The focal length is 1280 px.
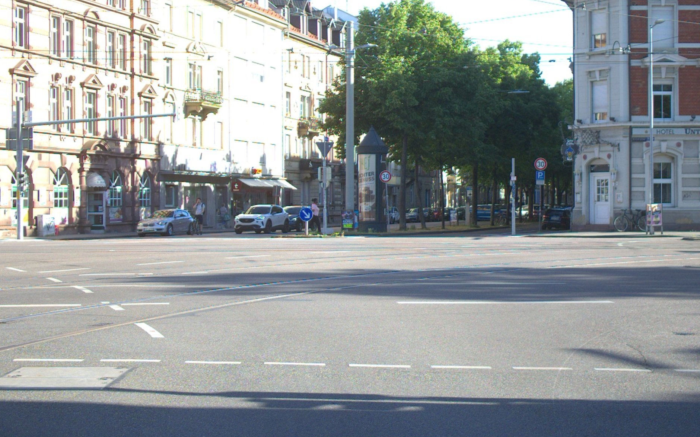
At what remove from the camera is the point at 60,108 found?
6439 centimetres

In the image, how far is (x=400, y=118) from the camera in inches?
2666

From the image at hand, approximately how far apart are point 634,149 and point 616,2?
6776 mm

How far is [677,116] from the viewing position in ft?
208

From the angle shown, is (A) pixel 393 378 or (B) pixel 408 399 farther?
(A) pixel 393 378

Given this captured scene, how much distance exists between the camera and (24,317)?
14792mm

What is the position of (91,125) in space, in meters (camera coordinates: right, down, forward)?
(-13.69, -4.89, 67.59)

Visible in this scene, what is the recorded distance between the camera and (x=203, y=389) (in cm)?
952

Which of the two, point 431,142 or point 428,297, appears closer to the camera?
point 428,297

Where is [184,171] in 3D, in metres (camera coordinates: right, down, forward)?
(-9.88, -2.79, 76.36)

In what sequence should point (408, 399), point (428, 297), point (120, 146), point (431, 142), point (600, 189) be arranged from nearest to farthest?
1. point (408, 399)
2. point (428, 297)
3. point (600, 189)
4. point (120, 146)
5. point (431, 142)

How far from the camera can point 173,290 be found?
1878 cm

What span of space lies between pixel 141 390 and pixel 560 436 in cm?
315

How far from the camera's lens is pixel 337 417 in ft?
27.8

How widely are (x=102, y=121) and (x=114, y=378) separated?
200ft

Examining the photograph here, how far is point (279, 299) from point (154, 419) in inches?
357

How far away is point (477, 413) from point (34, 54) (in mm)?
56233

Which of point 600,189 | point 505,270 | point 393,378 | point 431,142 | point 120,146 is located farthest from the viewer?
point 431,142

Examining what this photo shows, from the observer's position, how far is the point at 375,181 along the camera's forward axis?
65.2m

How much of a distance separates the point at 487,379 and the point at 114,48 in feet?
204

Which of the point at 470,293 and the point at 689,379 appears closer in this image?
the point at 689,379

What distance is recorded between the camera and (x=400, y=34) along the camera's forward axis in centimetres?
6785

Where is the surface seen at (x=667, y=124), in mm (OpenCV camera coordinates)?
(14284, -4213, 57335)
